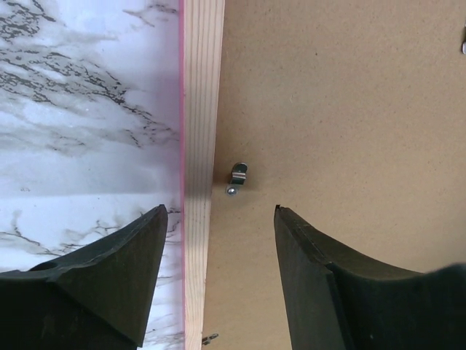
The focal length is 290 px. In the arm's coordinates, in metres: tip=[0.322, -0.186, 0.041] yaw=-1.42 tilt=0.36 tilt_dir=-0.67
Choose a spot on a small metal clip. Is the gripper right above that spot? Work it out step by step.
Small metal clip: pixel (240, 168)
Where the gripper would land: (215, 194)
Offset right in the image ≈ 0.014 m
Offset up in the image ≈ 0.016 m
Image right, in the arm's axes = (cos(yaw), sin(yaw)) = (cos(-1.42), sin(-1.42)) = (0.150, -0.989)
Image up, in the arm's axes = (-sin(yaw), cos(yaw)) = (0.989, 0.150)
Move = offset right * image right + offset up * image up = 0.014 * (0.150, -0.989) + 0.016 * (0.989, 0.150) = (0.018, -0.011) m
Target = tip + move = (0.322, -0.186) + (0.018, -0.011) = (0.340, -0.197) m
Length of the move = sqrt(0.018^2 + (-0.011)^2) = 0.021 m
Lined up (within 0.02 m)? 0.021 >= 0.02, so no
